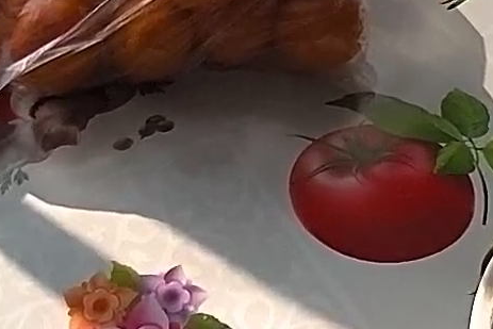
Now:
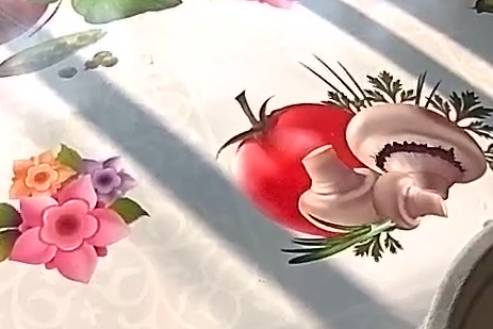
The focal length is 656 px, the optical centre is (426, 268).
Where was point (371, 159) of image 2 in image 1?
out of view
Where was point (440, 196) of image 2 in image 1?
out of view
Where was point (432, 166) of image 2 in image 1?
out of view
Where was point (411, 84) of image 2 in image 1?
out of view
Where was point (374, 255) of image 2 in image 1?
out of view
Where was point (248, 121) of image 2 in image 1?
out of view
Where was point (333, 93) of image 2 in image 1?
out of view
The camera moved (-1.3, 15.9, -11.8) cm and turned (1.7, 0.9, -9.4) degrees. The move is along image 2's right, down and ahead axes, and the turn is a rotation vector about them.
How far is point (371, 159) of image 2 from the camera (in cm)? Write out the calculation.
Match in image 1: out of view, so can't triangulate
Depth ≈ 25.1 cm
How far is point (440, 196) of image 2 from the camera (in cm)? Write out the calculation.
Match in image 1: out of view, so can't triangulate
Depth ≈ 25.0 cm
